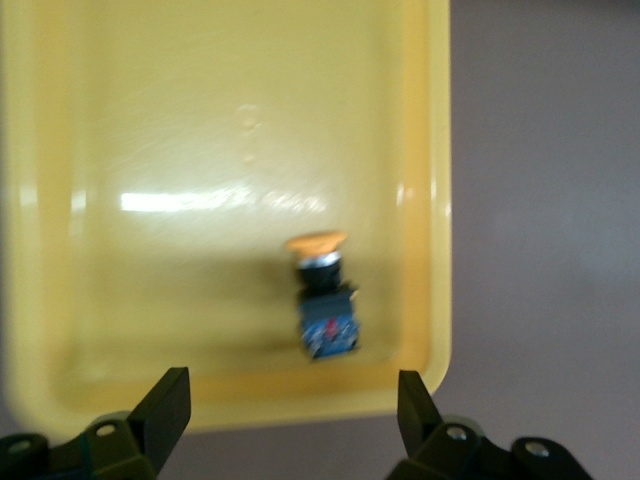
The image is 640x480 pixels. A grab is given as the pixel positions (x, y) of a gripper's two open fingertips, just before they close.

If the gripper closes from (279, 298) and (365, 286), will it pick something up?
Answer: Yes

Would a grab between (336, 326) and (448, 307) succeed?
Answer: No

